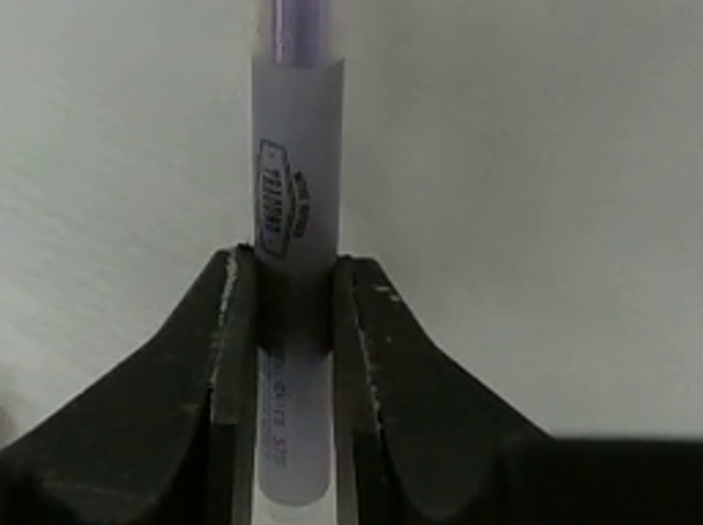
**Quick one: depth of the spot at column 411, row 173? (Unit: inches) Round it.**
7in

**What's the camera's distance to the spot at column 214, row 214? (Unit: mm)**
170mm

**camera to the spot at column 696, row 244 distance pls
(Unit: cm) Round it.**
18cm

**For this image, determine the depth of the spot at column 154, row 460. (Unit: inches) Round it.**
3in

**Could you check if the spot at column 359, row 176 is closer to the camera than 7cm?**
nope

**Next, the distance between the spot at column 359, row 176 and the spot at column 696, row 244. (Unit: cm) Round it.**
6cm

